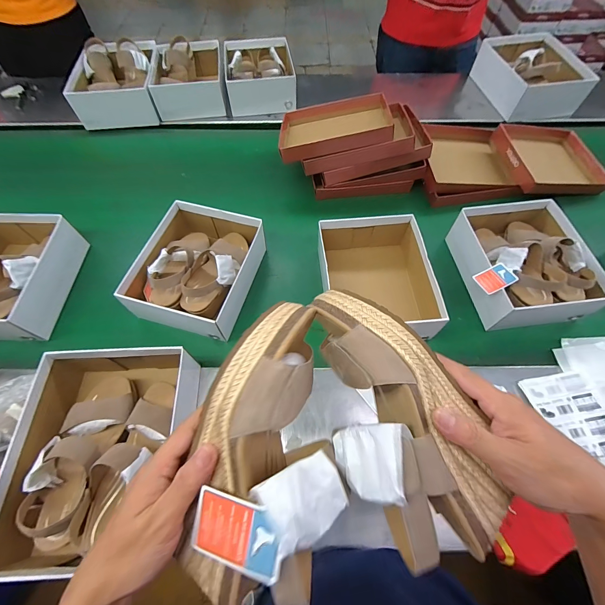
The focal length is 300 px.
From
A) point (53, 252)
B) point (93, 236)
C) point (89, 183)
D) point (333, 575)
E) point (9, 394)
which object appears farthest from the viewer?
point (89, 183)

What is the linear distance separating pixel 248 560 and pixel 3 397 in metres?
0.59

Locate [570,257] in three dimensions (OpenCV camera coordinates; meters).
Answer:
(0.556, -0.094, 0.631)

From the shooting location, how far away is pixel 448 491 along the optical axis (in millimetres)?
224

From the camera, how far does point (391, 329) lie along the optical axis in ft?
0.82

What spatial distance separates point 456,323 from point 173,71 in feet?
3.93

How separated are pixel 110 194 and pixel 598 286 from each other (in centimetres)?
122.6

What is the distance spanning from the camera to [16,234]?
0.74 meters

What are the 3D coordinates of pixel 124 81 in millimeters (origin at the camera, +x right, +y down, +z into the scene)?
(-615, -763, 1050)

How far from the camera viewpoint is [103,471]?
0.42 metres

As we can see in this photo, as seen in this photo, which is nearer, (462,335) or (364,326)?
(364,326)

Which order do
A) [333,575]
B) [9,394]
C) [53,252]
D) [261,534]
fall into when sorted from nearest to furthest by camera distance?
[261,534] < [333,575] < [9,394] < [53,252]

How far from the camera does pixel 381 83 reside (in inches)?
46.47

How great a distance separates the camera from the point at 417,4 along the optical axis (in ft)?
3.61

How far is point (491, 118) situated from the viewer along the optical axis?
1.05 m

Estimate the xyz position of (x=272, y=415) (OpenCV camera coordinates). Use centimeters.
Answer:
(-2.1, 7.9, 21.2)

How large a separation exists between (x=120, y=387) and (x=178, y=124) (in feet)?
3.04

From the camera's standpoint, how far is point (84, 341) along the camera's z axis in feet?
2.26

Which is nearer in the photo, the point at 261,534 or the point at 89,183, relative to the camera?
the point at 261,534

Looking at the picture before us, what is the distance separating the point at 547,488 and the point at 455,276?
1.952 feet

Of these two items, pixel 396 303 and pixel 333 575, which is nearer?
pixel 333 575

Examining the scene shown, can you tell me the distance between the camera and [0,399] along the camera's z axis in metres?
0.53

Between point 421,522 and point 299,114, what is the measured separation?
97.2cm
